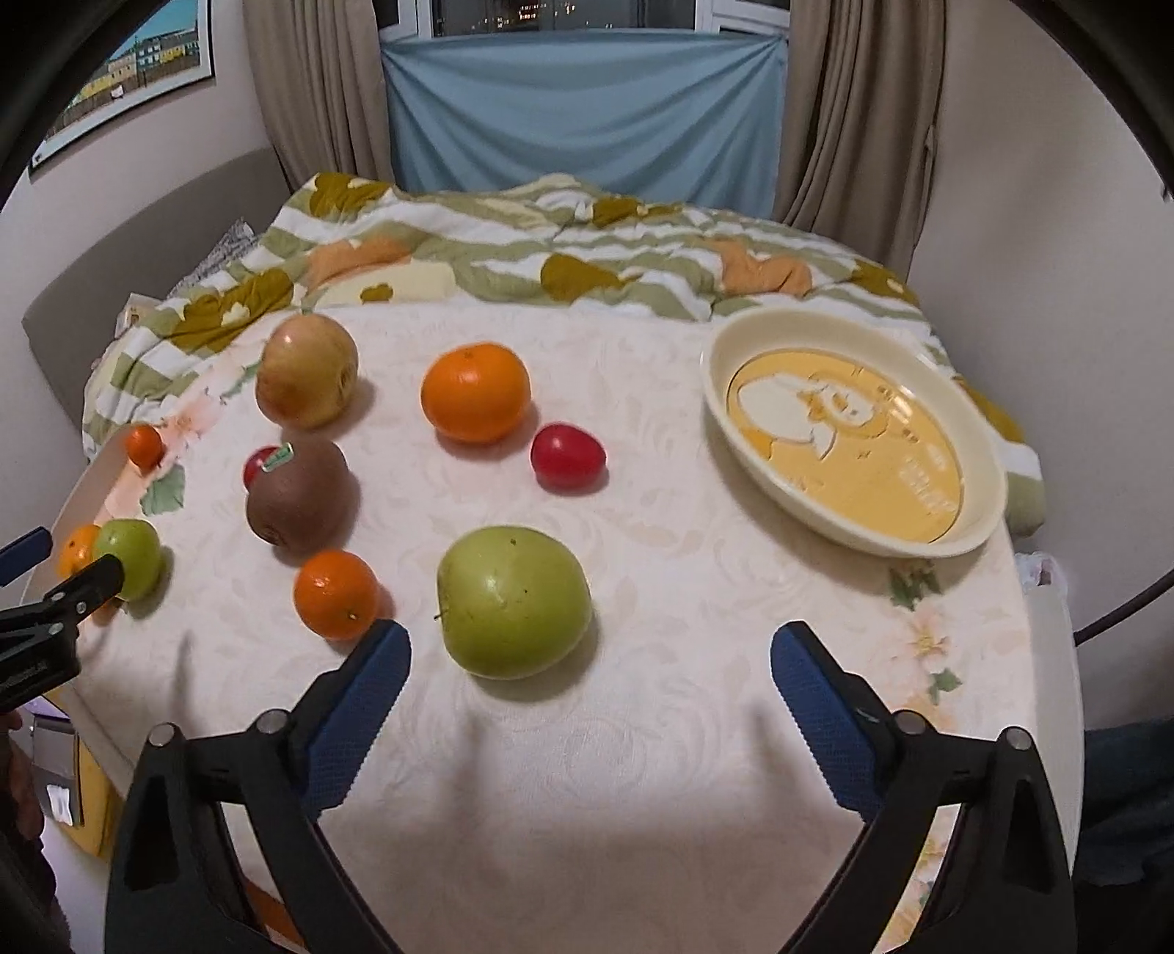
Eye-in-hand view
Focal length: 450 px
Which is physically smaller: the green apple at <515, 597>, or the red cherry tomato at <569, 459>?
red cherry tomato
In the image, is the yellow bowl at <870, 435> up or down from the green apple at <515, 597>?
up
Which way does the yellow bowl at <870, 435> need to move relative to the camera to reach the green apple at <515, 597>, farther or closer?
closer
The green apple at <515, 597> is fixed in place. Closer to the camera or farther from it: which way does the red cherry tomato at <569, 459> have to go to reach it?
closer
